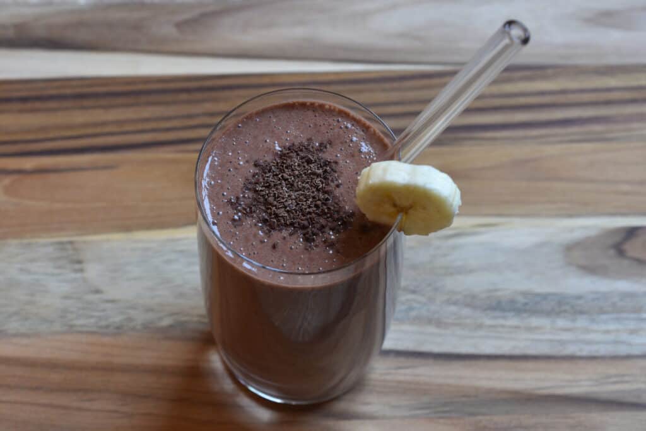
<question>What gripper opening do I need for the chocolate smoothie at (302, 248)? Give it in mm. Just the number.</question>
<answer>74</answer>
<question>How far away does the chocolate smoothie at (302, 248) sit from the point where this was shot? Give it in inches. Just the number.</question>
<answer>15.3</answer>
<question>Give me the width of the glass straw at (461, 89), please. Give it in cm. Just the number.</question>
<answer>1.0</answer>
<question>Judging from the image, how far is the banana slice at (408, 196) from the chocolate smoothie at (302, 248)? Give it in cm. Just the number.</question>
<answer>4.6</answer>
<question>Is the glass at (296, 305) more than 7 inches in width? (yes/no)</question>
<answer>no</answer>
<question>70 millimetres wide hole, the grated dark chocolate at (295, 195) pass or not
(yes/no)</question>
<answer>yes</answer>
